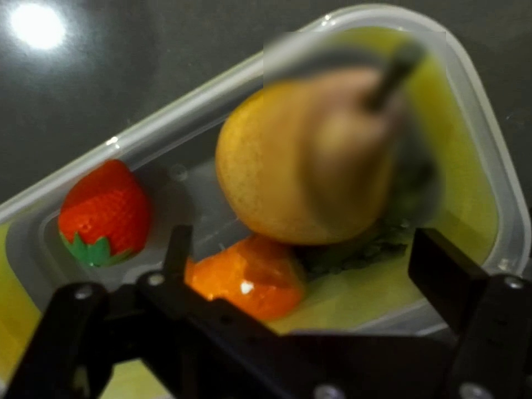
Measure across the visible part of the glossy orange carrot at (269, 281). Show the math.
True span ≈ 4.8 cm
Edge pixels: (208, 256), (304, 296)
Apparent span = √((304 - 208)² + (296 - 256)²) = 104 px
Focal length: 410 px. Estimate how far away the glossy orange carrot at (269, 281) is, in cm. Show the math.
Distance = focal length · true span / apparent span = 410 · 4.8 / 104 = 18.9 cm
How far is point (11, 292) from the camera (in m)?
0.217
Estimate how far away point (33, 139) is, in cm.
21.6
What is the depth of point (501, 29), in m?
0.173
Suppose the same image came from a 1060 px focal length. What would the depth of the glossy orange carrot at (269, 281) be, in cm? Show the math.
Distance = focal length · true span / apparent span = 1060 · 4.8 / 104 = 48.9 cm
